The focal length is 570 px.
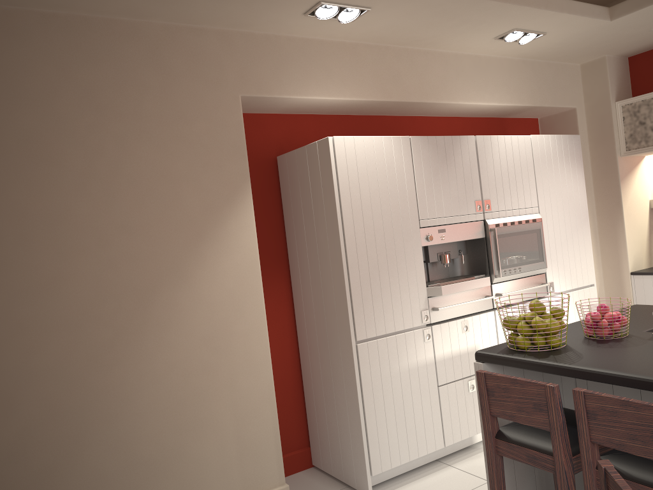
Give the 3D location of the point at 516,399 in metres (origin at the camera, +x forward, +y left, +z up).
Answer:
(2.25, -0.75, -0.63)

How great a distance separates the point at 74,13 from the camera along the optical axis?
9.93 feet

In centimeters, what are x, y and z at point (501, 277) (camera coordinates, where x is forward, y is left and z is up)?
(412, -127, -26)

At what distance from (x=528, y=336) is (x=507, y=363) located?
239 millimetres

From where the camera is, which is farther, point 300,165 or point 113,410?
point 300,165

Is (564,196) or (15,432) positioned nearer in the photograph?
(15,432)

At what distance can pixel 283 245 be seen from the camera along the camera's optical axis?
4105 millimetres

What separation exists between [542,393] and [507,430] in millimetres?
330

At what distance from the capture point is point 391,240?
3698 mm

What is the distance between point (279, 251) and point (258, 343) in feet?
2.69

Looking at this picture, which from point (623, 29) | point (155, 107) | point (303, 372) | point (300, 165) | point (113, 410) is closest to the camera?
point (113, 410)

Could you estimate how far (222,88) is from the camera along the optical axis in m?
3.45

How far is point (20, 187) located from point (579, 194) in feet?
13.6

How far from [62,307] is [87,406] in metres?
0.54

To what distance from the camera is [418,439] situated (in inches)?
147

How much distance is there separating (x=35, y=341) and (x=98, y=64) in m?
1.50

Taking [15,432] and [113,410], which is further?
[113,410]

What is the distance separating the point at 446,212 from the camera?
3962 mm

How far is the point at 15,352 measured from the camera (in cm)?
281

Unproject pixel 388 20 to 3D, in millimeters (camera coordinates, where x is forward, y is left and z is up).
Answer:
(3658, -398, 1433)

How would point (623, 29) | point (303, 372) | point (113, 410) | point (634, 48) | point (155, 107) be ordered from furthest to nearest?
point (634, 48)
point (623, 29)
point (303, 372)
point (155, 107)
point (113, 410)

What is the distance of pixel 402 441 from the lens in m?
3.66

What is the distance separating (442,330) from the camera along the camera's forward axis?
12.8 feet
